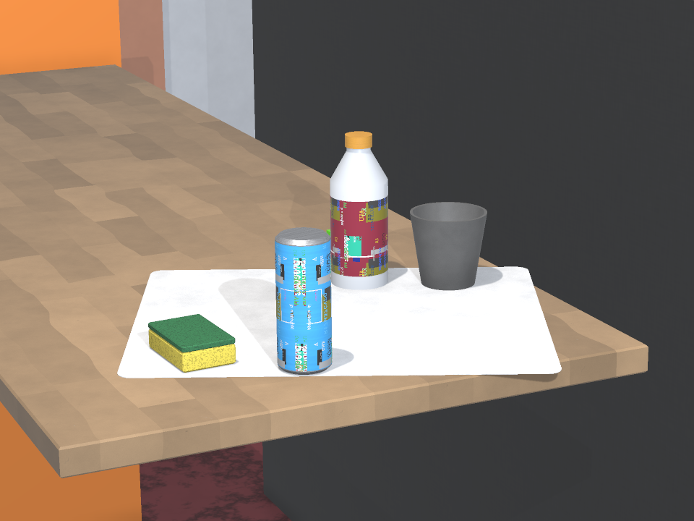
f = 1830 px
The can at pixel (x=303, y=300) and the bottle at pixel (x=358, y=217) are 0.28 m apart.
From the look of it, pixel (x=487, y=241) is 2.69 m from the camera.
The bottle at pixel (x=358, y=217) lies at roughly 1.98 m from the camera.
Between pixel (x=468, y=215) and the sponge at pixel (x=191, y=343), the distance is 0.42 m.
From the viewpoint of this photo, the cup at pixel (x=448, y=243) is 1.98 m away.
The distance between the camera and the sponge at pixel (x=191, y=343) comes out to 1.76 m.
